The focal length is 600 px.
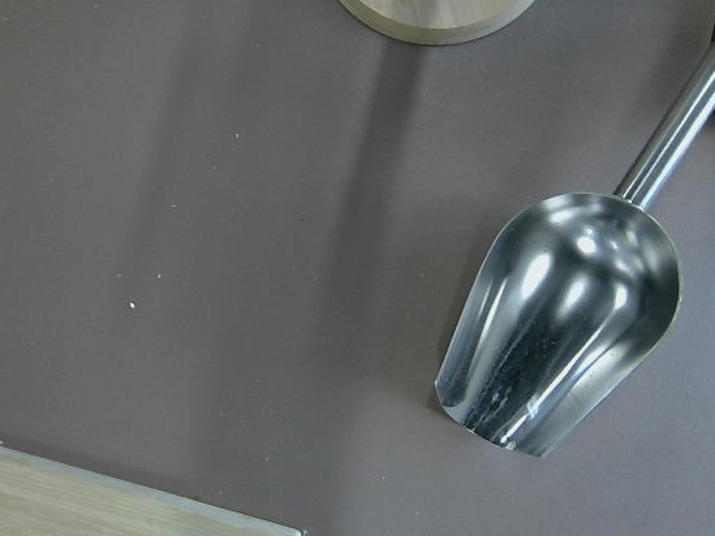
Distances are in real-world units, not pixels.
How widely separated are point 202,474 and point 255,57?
0.249 m

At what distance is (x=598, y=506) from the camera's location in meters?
0.337

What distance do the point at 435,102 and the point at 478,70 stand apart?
32mm

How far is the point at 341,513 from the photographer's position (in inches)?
13.49

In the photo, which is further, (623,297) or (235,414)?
(235,414)

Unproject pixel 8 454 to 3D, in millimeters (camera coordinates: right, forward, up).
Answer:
(-197, 340, -105)

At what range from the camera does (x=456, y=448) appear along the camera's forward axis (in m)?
0.343

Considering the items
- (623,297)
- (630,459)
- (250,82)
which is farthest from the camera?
(250,82)

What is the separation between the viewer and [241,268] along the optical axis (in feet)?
1.166

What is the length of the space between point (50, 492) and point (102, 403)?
0.053 m

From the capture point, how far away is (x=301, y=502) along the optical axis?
1.128ft

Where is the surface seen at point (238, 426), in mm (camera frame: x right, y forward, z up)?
(-68, 349, -91)

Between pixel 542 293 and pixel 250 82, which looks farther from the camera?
pixel 250 82

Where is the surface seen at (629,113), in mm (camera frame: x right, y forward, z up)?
(160, 353, 91)

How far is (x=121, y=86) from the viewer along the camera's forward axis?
1.204 ft

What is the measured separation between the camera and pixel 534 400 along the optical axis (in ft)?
1.051

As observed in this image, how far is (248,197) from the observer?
0.358m

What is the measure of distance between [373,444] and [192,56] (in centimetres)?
25.7

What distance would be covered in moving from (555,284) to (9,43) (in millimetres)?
360

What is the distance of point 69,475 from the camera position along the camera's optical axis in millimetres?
335

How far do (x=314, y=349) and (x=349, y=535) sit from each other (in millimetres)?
105

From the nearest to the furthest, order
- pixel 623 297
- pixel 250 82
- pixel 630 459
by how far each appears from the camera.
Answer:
pixel 623 297, pixel 630 459, pixel 250 82

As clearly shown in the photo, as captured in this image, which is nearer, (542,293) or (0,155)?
(542,293)
